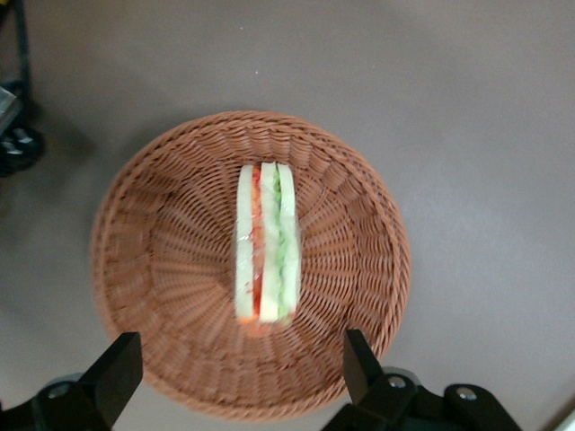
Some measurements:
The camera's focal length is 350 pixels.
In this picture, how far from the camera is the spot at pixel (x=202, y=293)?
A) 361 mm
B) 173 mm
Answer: A)
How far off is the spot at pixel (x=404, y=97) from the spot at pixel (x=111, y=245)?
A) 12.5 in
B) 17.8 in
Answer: A)
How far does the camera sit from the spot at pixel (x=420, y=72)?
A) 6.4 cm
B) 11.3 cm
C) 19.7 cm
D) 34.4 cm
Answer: D)
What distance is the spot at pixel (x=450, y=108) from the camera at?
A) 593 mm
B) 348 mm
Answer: B)
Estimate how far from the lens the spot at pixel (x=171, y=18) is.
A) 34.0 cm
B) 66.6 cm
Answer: A)
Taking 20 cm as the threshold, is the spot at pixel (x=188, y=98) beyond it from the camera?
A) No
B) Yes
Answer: B)
